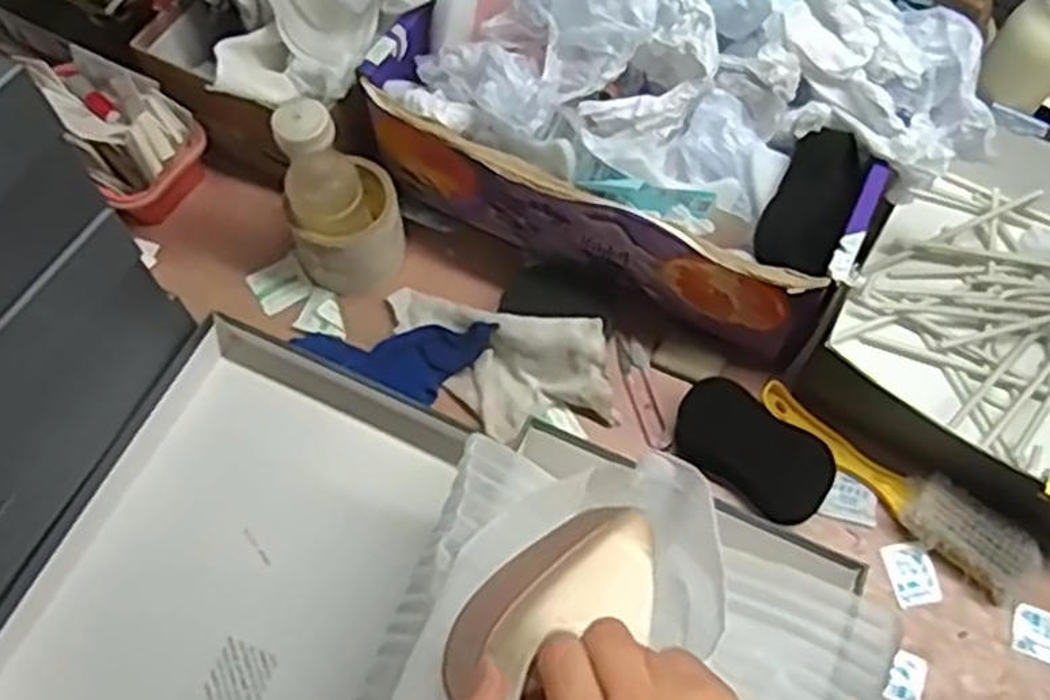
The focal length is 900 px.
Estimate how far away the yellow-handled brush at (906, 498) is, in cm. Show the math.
Edges: (769, 381), (1029, 581)
True span across the view ≈ 25.1 cm
Apparent span = √((1029 - 769)² + (581 - 381)²) = 328 px
Depth = focal length · true span / apparent span = 900 · 25.1 / 328 = 68.9 cm
